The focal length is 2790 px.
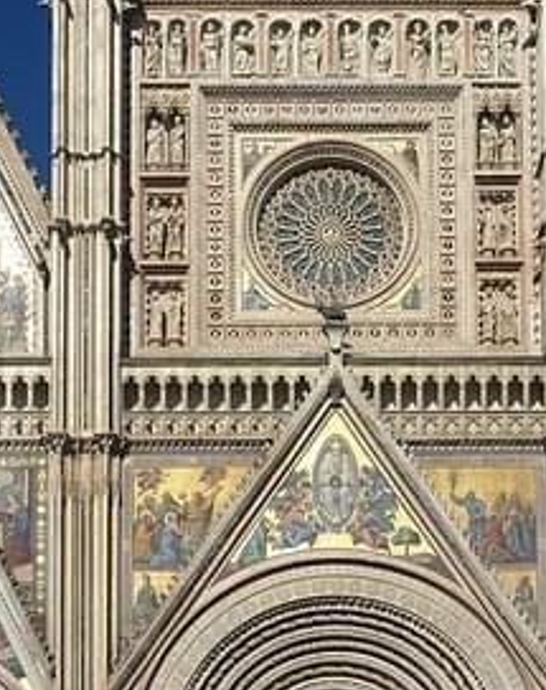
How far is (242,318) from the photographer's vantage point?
4315 centimetres

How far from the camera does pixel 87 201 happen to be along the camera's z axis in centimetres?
4237

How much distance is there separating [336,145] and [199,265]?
290 cm

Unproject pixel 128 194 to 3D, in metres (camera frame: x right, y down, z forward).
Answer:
(-2.24, -2.34, 43.27)

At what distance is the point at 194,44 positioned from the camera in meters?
44.1

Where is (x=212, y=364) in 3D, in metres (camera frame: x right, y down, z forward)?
(-0.92, 0.29, 42.10)

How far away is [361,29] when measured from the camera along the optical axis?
145 feet

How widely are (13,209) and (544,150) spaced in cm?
819

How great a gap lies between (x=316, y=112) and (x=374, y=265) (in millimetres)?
2570

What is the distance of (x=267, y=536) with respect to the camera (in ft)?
136

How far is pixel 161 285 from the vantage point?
143 feet

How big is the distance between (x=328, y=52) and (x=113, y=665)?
10387mm

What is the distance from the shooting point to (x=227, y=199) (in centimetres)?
4360

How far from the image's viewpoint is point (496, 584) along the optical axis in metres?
41.1

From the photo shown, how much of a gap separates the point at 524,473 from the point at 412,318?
123 inches

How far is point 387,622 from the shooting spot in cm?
4149

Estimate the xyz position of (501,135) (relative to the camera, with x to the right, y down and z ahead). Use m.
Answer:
(3.59, -3.29, 43.74)

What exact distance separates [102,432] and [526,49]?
9179 millimetres
